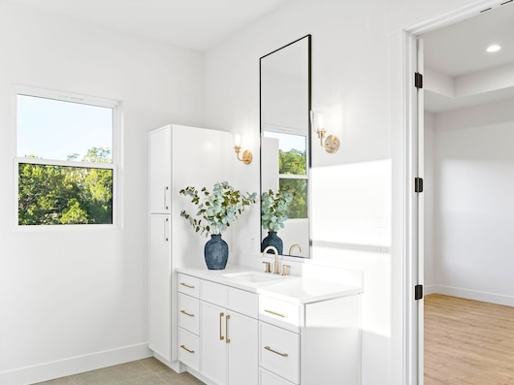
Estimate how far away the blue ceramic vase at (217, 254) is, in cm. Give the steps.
Edges: (216, 234), (216, 270)
Physical size ≈ 29.4 cm
Size in the image = 270 - 234 = 36 px
Focal length ≈ 410 px
Distance from the camera = focal length * physical size / size in the image = 410 * 29.4 / 36 = 334.8 cm
